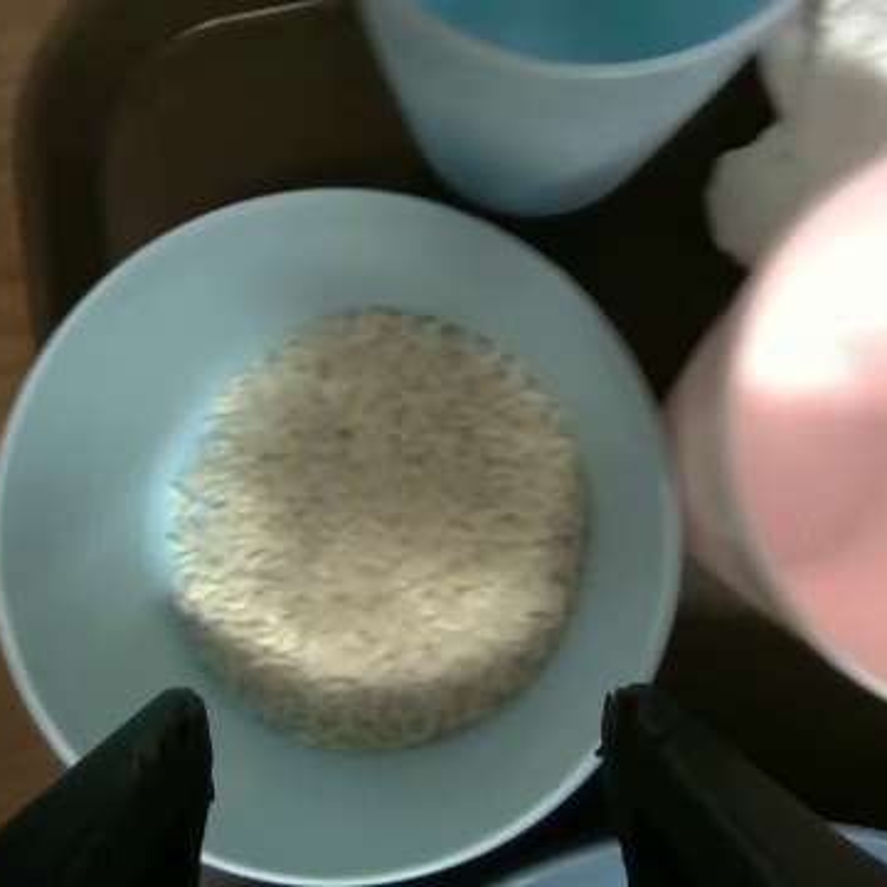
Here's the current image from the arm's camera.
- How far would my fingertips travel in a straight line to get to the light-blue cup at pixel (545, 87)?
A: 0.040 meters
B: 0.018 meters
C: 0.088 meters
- C
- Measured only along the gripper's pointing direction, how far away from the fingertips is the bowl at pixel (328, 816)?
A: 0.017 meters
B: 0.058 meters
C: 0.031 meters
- C
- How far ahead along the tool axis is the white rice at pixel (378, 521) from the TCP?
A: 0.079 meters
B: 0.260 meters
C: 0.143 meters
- A
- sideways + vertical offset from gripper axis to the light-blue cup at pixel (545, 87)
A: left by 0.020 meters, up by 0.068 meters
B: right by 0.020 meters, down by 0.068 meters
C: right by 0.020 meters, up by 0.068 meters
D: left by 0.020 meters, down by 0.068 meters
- C
